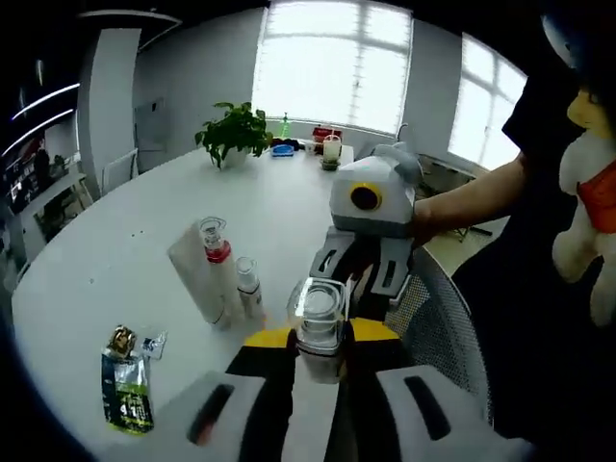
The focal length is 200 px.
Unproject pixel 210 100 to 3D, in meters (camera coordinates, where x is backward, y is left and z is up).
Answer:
(-2.040, 1.350, 1.715)

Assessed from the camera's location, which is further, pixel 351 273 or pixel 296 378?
pixel 296 378

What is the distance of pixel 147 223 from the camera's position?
0.485 meters

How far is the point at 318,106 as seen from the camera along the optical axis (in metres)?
2.059

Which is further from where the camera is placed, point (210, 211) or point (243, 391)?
point (210, 211)

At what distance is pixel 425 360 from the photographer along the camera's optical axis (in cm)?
18.3

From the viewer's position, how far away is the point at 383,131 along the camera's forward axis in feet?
6.852

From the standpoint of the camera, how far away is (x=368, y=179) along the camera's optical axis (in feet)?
0.503

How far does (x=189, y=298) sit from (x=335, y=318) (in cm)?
33.7

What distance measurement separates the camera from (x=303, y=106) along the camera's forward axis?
2.081 meters

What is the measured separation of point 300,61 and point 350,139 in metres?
1.152

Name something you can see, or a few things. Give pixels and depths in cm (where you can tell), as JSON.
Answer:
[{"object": "red collar", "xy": [218, 252], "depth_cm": 25.4}, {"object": "potted plant", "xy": [232, 135], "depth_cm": 79.3}, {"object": "white pump bottle", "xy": [320, 319], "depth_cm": 10.5}, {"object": "green snack packet", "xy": [127, 390]}, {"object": "white table", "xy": [115, 250]}, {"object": "white tube", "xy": [196, 279], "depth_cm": 21.0}]

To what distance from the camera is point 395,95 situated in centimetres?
181.6

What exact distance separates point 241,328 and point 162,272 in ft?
0.768

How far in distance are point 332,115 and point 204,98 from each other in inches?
68.48

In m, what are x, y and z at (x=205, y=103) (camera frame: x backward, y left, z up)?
(-2.061, 1.434, 1.700)

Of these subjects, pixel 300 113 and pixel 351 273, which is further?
pixel 300 113

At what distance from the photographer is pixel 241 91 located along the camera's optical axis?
1986mm
